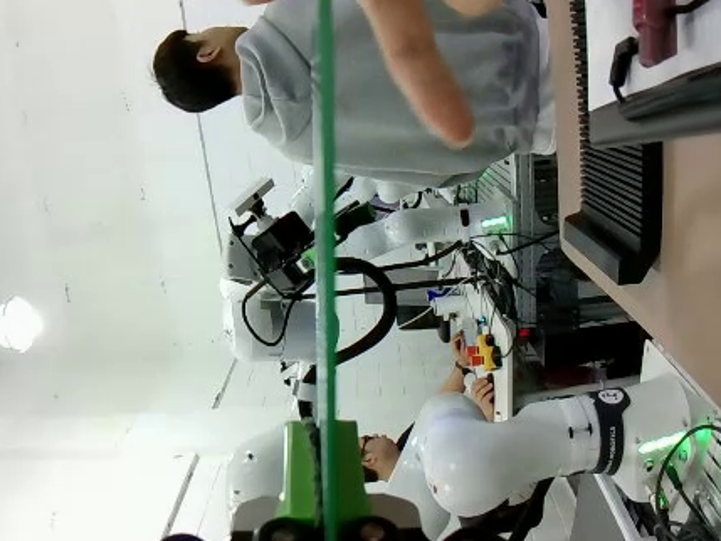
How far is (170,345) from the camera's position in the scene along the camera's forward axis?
5458 mm

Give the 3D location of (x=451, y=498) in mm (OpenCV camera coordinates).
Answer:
(119, 287, 727)

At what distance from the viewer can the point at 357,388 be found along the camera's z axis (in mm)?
5000

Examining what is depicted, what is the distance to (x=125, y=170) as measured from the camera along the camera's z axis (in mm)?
4814

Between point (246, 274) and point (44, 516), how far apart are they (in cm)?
348.0

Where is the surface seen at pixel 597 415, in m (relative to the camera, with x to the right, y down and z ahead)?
(0.331, 0.197, 0.779)

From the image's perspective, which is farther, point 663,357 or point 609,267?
point 663,357

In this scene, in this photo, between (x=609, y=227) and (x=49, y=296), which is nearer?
(x=609, y=227)

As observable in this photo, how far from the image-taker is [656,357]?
33.93 inches

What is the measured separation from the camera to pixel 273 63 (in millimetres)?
1157

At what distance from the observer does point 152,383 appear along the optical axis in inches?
196.26

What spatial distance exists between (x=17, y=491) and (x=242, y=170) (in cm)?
310.4

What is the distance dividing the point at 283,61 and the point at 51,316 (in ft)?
16.370

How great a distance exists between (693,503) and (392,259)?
1.364 metres

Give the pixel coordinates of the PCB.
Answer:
(323, 175)

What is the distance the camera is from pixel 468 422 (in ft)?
2.587

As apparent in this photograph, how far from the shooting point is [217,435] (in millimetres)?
4218

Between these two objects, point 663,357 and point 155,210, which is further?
point 155,210
